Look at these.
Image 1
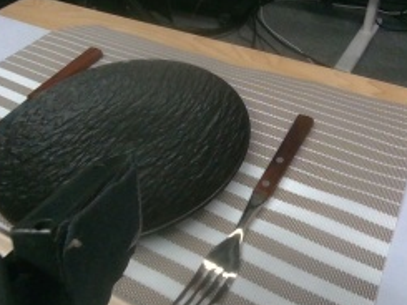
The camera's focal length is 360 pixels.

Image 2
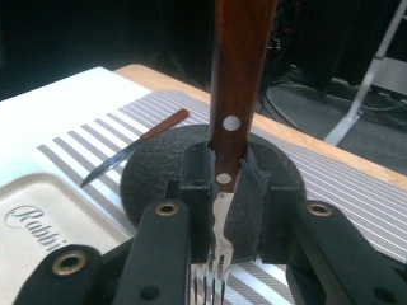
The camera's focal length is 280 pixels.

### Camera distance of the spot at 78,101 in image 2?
475 mm

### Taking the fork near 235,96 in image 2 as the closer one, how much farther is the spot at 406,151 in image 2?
1379 mm

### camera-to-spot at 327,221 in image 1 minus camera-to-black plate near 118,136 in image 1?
-74 mm

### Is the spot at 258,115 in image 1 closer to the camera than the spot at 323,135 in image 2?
yes

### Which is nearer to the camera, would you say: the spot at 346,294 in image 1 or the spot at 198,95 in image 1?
the spot at 346,294 in image 1

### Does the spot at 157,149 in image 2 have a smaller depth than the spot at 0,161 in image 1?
no

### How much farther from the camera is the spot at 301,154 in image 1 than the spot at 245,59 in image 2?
237 mm

